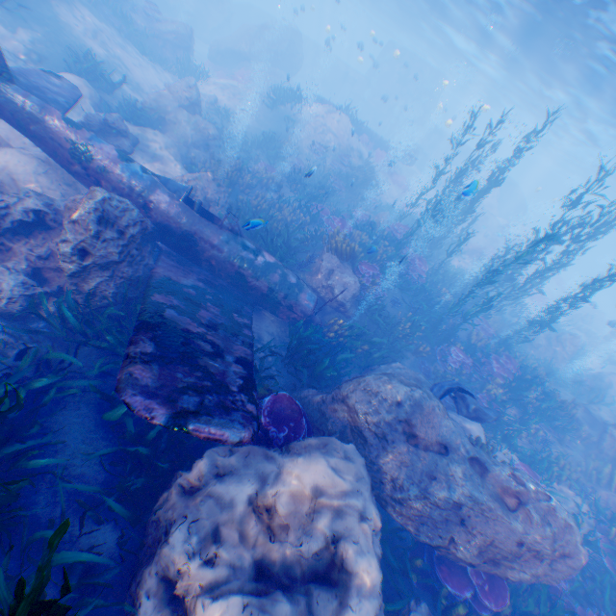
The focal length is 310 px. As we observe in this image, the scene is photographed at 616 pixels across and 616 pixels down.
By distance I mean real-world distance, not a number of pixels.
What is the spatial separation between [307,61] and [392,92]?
12.0 meters

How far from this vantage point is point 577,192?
7469 cm

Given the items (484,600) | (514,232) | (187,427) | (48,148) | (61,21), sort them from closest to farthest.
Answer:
1. (187,427)
2. (484,600)
3. (48,148)
4. (61,21)
5. (514,232)

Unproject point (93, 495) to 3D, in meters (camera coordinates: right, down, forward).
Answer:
(-3.23, 2.82, 4.64)

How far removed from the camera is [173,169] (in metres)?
11.0

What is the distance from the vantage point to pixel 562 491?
10133 mm

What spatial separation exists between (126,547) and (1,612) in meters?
2.62

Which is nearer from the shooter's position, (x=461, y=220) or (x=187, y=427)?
(x=187, y=427)

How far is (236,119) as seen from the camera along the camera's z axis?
1881cm

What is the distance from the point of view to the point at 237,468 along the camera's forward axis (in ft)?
15.8

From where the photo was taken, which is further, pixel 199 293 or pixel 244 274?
pixel 244 274

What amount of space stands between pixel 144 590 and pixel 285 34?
38278mm

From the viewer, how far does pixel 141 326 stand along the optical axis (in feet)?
16.2

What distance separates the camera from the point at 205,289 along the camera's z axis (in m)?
7.89

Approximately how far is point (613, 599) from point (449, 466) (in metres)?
6.65

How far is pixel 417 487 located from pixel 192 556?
14.6 feet

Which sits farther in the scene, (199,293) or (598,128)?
(598,128)

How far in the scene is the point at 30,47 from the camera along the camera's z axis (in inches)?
453

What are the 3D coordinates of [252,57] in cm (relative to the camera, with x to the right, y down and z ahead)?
(-479, -2169, 2664)

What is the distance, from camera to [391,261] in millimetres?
14852

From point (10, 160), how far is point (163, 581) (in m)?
9.24

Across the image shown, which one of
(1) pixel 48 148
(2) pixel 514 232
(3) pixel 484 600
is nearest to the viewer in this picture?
(3) pixel 484 600

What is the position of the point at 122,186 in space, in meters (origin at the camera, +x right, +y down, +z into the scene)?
(-4.60, -3.02, 7.64)
